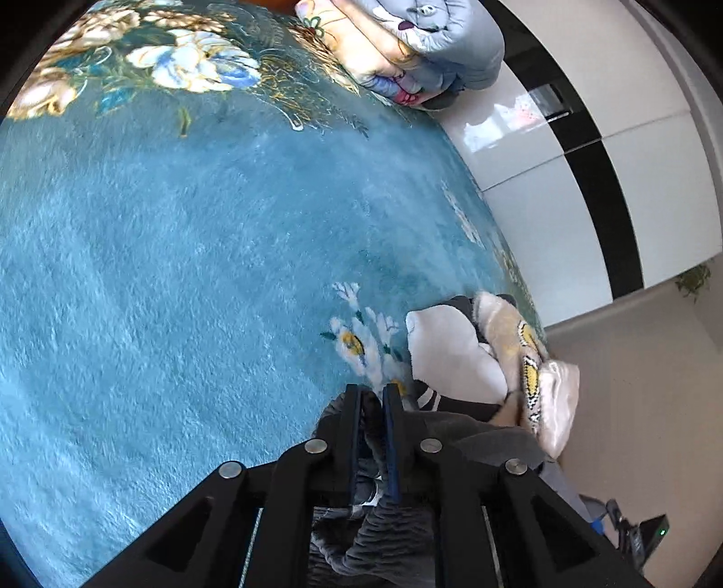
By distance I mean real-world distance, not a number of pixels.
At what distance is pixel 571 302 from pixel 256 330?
197.9 cm

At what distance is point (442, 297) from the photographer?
0.401m

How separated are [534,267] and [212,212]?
1794 millimetres

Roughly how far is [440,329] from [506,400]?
0.131m

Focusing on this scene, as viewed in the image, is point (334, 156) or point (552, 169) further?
point (552, 169)

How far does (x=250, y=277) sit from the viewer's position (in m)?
0.181

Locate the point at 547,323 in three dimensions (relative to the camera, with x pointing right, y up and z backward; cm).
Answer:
(129.1, -5.7, -166.0)

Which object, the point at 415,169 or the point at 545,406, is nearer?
the point at 545,406

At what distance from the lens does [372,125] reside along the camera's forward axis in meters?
0.458

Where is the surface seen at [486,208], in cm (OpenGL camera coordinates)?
(54.0, 47.6, -108.8)

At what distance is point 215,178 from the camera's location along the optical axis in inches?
6.93

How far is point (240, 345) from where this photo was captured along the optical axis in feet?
0.526

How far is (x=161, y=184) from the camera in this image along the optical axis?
13.9 centimetres

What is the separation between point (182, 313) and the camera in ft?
0.446

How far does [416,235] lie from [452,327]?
168 mm

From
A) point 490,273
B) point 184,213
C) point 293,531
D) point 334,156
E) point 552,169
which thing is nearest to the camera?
point 293,531

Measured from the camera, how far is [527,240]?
143.3 cm
